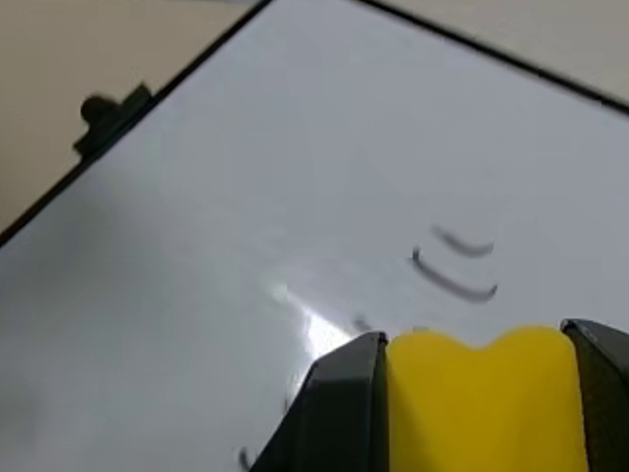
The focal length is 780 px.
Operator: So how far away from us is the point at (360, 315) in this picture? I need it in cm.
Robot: That's 19.0 cm.
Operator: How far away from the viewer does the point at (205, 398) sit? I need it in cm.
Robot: 18.5 cm from the camera.
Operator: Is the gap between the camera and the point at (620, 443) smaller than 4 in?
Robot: Yep
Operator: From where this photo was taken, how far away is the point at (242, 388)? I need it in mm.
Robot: Looks like 185 mm.
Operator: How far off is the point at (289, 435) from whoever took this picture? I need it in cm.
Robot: About 7.7 cm.
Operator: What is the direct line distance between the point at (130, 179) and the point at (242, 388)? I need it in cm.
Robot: Estimated: 8.5 cm.
